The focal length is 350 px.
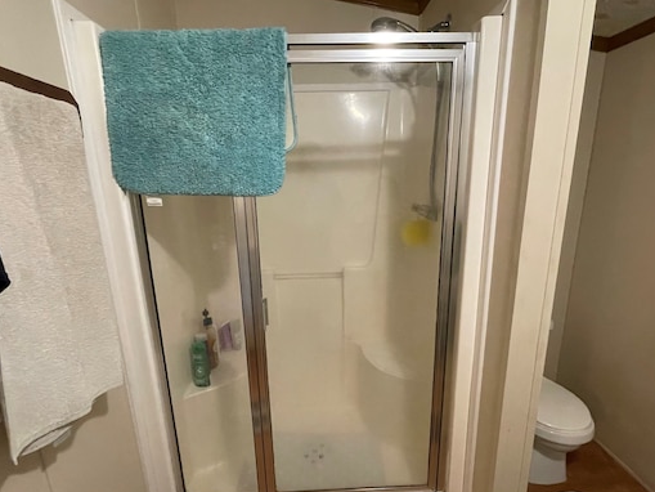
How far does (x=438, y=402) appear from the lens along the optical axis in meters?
1.33

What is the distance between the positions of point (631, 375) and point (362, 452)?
137 cm

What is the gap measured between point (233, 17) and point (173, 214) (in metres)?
1.04

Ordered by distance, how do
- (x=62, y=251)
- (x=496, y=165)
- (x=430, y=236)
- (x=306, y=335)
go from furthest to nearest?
1. (x=306, y=335)
2. (x=430, y=236)
3. (x=496, y=165)
4. (x=62, y=251)

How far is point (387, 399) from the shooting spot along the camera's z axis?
176 centimetres

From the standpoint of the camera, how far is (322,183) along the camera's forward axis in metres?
1.91

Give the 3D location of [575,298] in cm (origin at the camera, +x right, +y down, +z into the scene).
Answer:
(144, 31, 204)

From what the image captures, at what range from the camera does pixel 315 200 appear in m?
1.93

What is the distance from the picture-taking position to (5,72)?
2.20 ft

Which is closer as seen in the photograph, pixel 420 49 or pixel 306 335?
pixel 420 49

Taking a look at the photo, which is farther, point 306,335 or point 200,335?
point 306,335

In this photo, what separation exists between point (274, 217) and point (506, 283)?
3.96 ft

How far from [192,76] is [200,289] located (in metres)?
0.99

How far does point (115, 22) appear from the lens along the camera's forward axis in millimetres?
1110

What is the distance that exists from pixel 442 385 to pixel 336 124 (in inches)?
52.7

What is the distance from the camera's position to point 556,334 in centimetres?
217

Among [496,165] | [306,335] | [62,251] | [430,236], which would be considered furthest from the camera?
[306,335]

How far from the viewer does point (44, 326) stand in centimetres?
64

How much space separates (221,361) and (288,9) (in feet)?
5.74

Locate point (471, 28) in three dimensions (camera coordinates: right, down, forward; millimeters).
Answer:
(479, -717, 1196)

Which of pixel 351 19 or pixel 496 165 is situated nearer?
pixel 496 165

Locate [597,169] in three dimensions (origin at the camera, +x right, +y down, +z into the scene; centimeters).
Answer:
(144, -40, 190)

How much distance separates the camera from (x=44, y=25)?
802 millimetres
